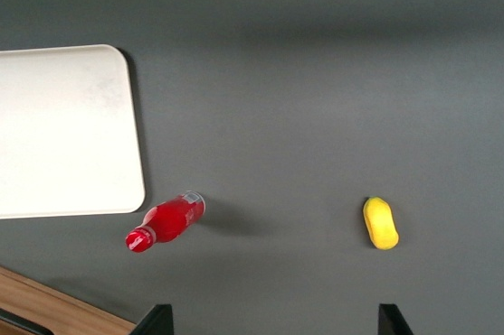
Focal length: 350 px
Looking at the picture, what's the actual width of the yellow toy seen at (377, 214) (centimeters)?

4.3cm

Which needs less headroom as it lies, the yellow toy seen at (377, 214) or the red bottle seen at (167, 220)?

It's the yellow toy.

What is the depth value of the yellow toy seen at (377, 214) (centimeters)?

It's roughly 53.8cm from the lens.

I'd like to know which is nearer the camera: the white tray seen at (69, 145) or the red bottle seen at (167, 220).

The red bottle is closer to the camera.

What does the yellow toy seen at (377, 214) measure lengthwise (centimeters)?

I'd put the yellow toy seen at (377, 214) at 8.7cm.

